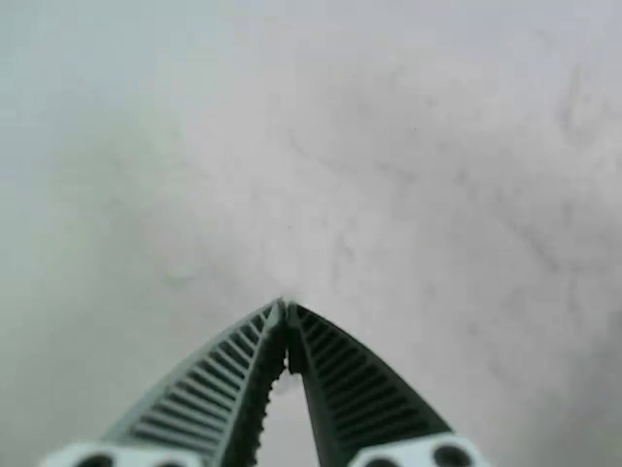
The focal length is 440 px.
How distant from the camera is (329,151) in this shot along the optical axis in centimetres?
20.3

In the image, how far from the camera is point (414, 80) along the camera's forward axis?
203 mm

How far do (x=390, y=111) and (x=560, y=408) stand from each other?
14.0 centimetres

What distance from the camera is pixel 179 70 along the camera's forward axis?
22.5cm

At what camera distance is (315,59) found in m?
0.213

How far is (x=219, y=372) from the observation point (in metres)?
0.096

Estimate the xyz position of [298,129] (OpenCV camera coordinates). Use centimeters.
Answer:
(-0.6, -4.9, 20.8)

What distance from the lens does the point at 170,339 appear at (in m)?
0.197

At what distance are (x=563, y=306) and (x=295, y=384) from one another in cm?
11.2

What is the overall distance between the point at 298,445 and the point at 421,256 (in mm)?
93

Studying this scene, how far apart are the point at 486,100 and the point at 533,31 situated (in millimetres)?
39

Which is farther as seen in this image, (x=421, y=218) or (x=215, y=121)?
(x=215, y=121)

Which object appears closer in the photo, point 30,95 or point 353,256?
point 353,256

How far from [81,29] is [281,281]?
17.9 cm

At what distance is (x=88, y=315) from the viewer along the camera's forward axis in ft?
0.674

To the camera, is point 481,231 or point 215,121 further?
point 215,121

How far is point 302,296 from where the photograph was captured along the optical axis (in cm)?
19.2

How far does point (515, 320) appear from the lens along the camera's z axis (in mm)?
176

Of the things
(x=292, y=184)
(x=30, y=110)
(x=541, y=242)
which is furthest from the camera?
(x=30, y=110)

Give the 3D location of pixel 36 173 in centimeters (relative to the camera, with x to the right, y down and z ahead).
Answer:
(-14.0, -3.1, 22.5)

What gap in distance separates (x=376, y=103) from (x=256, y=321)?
0.129 meters

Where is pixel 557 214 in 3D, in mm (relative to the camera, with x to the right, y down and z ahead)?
(102, -8, 182)

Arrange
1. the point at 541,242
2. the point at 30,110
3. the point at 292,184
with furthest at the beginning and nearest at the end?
the point at 30,110 > the point at 292,184 > the point at 541,242
